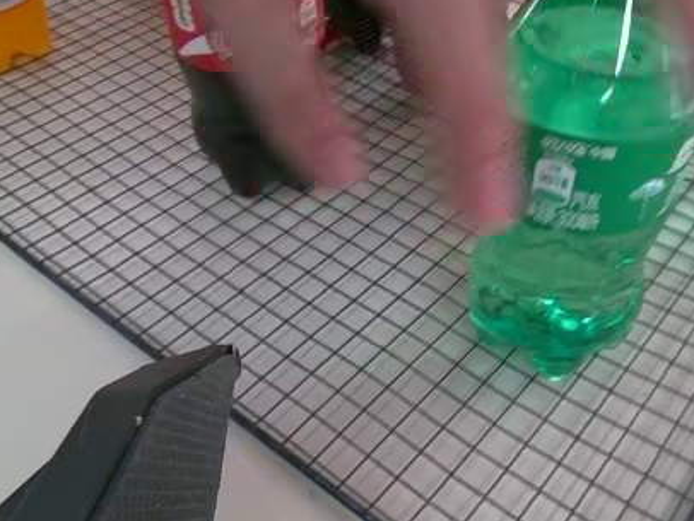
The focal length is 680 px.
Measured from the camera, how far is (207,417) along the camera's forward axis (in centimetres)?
8.9

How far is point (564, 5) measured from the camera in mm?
172

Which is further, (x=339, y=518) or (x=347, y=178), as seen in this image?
(x=339, y=518)

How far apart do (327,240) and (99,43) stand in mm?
226

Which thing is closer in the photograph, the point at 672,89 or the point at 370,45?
the point at 672,89

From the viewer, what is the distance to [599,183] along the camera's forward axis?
0.594 feet

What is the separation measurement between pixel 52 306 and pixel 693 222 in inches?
11.38

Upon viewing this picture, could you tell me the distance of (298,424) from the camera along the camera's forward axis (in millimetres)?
242

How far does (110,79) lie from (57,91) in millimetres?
29

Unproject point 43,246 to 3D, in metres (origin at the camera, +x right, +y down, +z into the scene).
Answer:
(-0.133, -0.005, 0.313)

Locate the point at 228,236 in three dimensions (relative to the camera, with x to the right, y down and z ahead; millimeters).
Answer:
(-53, -10, 314)

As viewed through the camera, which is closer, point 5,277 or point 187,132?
point 5,277

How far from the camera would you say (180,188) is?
1.112 feet

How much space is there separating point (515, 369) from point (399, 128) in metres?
0.164

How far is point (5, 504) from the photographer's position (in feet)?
0.208

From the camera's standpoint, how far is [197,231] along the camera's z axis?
0.317 meters

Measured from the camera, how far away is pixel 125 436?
0.070m
